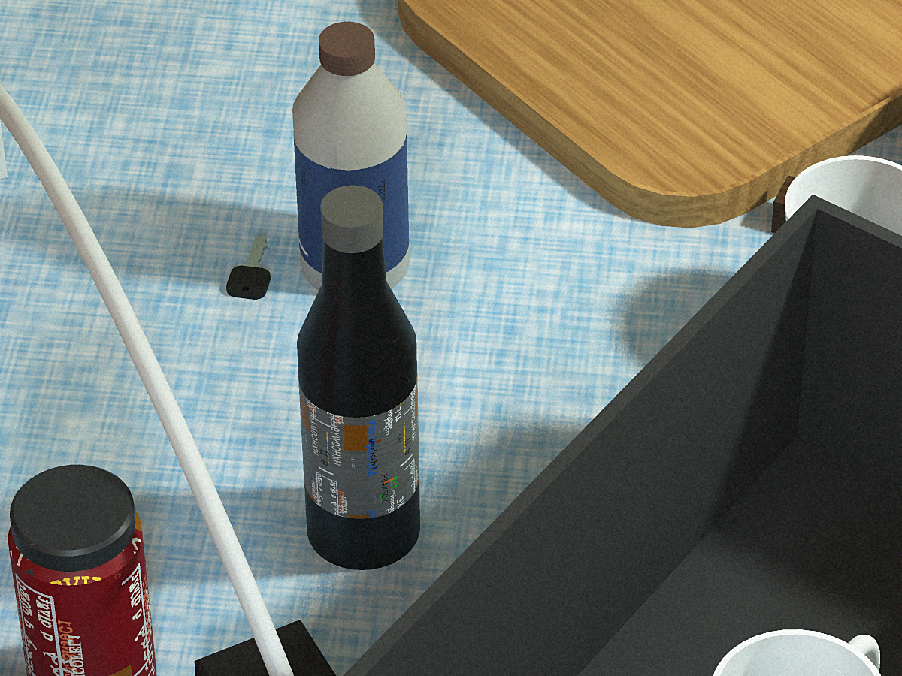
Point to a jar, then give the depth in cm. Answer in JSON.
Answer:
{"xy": [80, 575], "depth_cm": 169.1}

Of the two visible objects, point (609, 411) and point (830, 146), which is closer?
point (609, 411)

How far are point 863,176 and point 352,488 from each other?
0.342m

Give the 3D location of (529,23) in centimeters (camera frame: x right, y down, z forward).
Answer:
(4.8, -19.2, 215.7)

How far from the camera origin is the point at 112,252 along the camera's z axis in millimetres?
2021

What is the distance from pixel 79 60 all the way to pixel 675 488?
543 mm

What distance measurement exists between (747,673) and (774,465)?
9.53 inches

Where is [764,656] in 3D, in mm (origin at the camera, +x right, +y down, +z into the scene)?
(148, 150, 1669)

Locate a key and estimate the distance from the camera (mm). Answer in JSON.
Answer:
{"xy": [250, 274], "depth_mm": 2002}

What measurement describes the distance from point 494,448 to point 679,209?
0.672 ft

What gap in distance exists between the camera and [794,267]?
5.907 ft

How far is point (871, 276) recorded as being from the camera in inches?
70.73

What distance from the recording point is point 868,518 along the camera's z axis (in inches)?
73.47

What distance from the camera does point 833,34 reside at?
2.148 metres

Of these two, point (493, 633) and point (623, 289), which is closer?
point (493, 633)

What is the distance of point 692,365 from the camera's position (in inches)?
68.59

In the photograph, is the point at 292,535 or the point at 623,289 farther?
the point at 623,289

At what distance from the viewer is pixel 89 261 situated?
1.756m

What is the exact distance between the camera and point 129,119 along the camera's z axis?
82.75 inches
